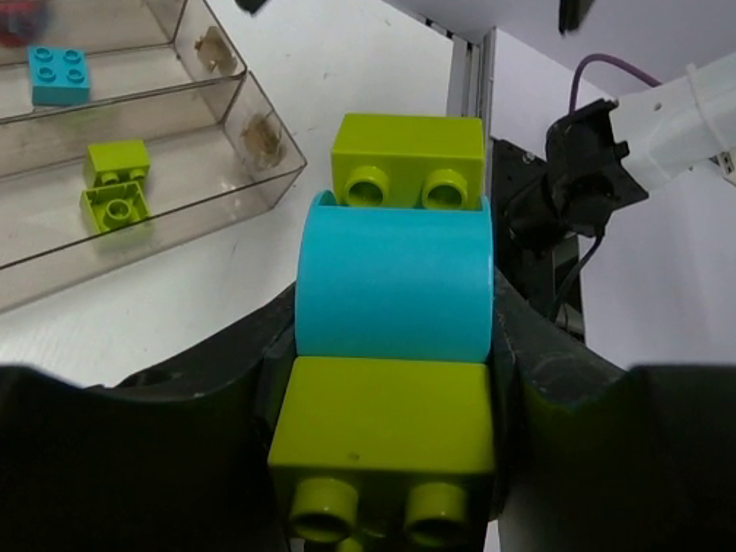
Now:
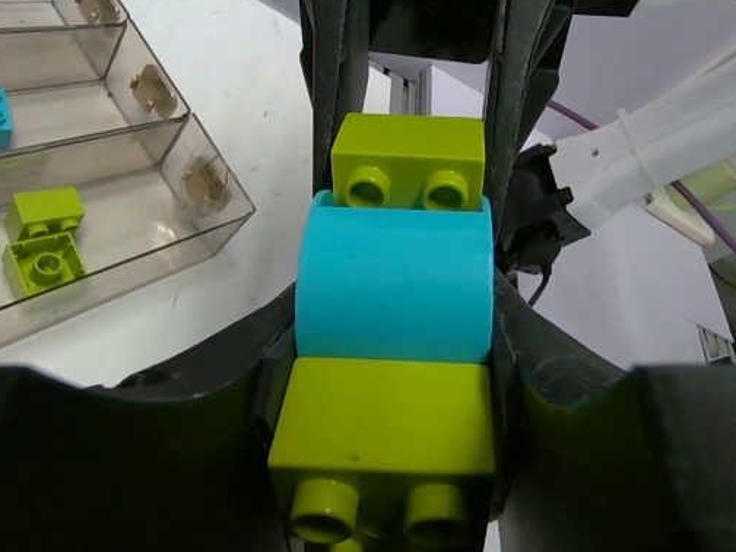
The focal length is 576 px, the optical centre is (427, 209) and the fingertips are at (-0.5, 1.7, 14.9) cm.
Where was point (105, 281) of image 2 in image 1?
[169, 225]
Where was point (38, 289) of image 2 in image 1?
[108, 230]
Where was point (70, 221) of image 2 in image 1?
[138, 171]
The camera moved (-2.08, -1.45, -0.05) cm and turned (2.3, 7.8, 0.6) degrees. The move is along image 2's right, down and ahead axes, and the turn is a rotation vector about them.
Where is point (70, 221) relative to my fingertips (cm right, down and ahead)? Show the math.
Match in image 1: (138, 171)
Lens distortion: small
Without the rotation = (138, 171) rotated by (-2.3, -7.8, -0.6) degrees = (32, 196)
Parallax in x = 32 - 70 = -38 px
Pixels from centre = 32 - 427 = -395 px
Depth = (focal length * move right - pixels from centre * move ahead) / parallax = (576 * (-2.08) - (-395) * (-0.05)) / (-38) = (-1198.08 - 19.75) / (-38) = -1217.83 / (-38) = 32.0 cm
Right of the camera ~ -20.0 cm
Down from the camera ~ 0.6 cm
From the fingertips = (right, down, depth) - fingertips = (-20.0, 0.6, 32.0) - (-0.5, 1.7, 14.9) = (-19.5, -1.1, 17.1) cm
Between the fingers? no
